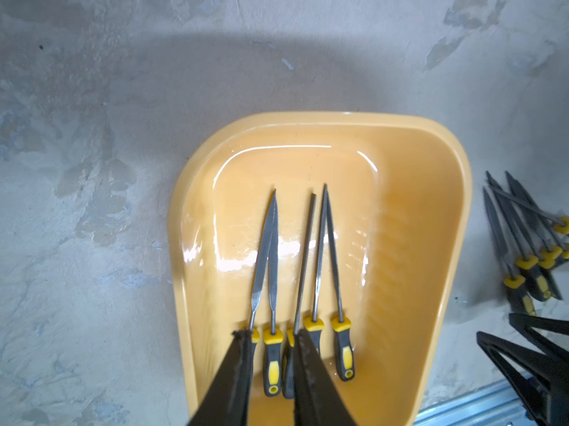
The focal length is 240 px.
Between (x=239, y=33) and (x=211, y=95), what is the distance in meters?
0.039

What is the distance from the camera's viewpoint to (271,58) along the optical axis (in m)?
0.155

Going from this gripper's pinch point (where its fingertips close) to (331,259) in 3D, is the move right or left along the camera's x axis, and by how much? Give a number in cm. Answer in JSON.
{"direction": "right", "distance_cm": 4.3}

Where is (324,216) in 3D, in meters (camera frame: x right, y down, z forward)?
(0.031, 0.002, 0.192)

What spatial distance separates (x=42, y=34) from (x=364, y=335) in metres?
0.311

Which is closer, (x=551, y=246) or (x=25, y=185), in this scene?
(x=25, y=185)

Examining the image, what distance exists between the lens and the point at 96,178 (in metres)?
0.151

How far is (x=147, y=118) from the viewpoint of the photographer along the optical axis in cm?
14.8

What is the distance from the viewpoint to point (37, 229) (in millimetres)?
151

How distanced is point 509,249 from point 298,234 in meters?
0.242

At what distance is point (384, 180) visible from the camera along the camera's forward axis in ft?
0.633

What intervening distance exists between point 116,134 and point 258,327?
17.6cm

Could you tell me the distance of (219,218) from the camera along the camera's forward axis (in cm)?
17.5

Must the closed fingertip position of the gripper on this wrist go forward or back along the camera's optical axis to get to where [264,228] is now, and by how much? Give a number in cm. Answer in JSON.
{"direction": "forward", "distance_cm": 8.7}

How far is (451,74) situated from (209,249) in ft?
0.750

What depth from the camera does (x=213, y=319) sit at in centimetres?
19.6

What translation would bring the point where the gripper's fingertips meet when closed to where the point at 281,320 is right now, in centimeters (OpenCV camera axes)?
(0.1, 4.1, 11.8)

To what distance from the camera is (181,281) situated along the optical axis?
0.370ft

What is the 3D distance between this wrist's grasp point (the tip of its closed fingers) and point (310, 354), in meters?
0.020

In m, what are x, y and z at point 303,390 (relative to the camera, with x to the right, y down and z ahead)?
(0.005, 0.051, 0.074)

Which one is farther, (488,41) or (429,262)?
(488,41)

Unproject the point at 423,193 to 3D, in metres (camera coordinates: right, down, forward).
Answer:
(0.093, -0.013, 0.164)

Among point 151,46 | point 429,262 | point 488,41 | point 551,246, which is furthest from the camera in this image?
point 551,246

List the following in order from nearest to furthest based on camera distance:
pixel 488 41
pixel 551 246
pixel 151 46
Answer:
pixel 151 46 < pixel 488 41 < pixel 551 246

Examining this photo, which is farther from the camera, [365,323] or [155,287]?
[365,323]

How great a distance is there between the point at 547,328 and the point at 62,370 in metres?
0.428

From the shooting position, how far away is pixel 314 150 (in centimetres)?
17.8
